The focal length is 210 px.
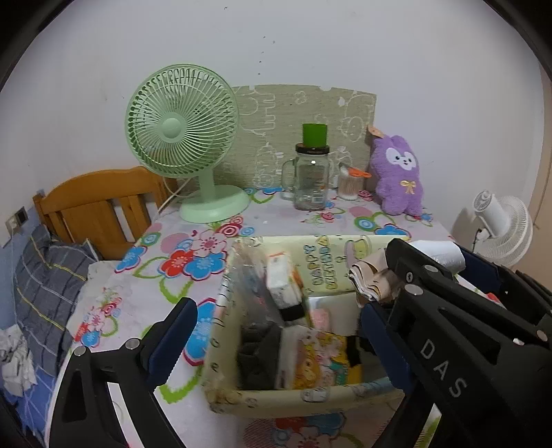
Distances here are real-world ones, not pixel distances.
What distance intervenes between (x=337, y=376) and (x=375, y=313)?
91mm

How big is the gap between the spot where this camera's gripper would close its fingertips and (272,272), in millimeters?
56

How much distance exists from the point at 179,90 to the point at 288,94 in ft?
0.945

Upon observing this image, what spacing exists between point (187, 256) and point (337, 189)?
0.404m

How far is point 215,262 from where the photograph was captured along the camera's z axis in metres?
0.329

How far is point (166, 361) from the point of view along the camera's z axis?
2.79 inches

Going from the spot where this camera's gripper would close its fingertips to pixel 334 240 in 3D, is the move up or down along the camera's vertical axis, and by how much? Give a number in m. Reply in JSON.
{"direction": "up", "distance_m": 0.035}

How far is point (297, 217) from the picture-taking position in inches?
17.33

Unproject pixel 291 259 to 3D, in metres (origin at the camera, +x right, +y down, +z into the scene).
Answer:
(0.013, 0.018, 0.204)

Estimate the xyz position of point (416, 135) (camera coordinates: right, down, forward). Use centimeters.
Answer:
(39.9, -30.5, 46.1)

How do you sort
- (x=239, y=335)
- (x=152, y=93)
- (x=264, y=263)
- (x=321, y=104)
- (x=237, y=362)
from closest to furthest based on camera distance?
(x=237, y=362)
(x=239, y=335)
(x=264, y=263)
(x=152, y=93)
(x=321, y=104)

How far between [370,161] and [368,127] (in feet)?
0.326

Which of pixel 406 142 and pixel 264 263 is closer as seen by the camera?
pixel 264 263

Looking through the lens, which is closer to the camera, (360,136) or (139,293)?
(139,293)

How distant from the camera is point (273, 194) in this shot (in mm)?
535

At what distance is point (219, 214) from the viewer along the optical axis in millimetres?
435

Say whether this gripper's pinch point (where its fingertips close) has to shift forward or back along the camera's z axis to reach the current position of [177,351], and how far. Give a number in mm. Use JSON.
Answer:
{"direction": "back", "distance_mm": 49}

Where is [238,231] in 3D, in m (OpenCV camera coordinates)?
(-0.076, -0.019, 0.402)

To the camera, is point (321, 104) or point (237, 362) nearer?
point (237, 362)

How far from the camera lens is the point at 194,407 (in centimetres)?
15.0

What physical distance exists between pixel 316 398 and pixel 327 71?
0.591 m

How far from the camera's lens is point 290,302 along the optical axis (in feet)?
0.578

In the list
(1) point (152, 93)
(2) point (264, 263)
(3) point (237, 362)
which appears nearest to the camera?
(3) point (237, 362)

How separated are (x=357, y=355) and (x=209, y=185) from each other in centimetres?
43.3

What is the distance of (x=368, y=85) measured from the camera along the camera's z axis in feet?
1.304

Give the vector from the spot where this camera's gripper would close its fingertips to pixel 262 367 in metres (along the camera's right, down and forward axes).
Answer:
(-0.012, 0.060, 0.008)

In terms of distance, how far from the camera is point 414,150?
0.488 meters
